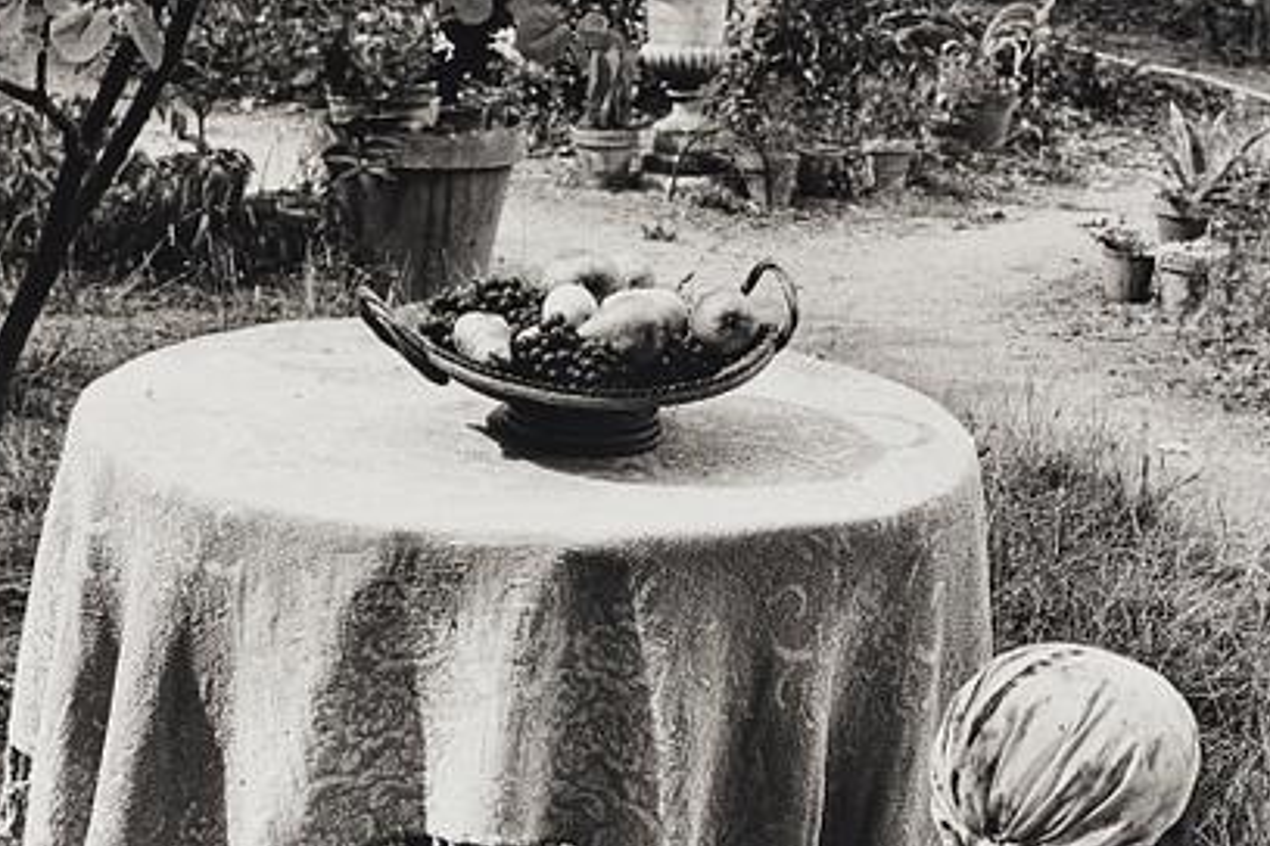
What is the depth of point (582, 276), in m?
3.553
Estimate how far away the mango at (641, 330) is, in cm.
337.3
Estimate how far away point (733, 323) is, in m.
3.449
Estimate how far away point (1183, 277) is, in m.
8.758
